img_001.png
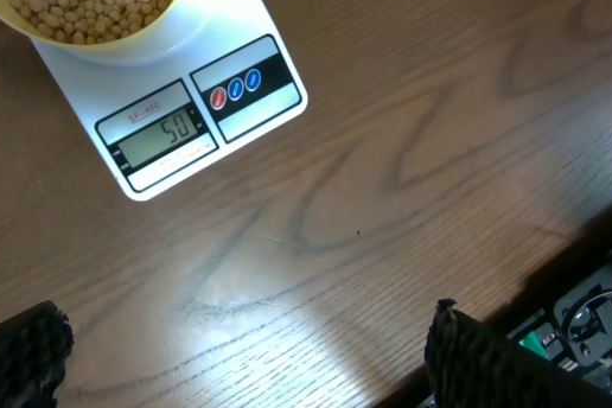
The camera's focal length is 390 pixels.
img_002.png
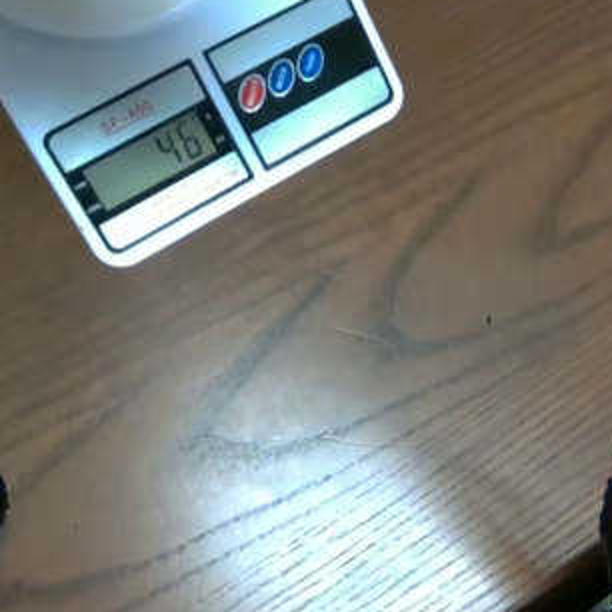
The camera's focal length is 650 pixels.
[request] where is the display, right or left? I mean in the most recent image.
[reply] left
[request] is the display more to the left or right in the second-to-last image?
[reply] left
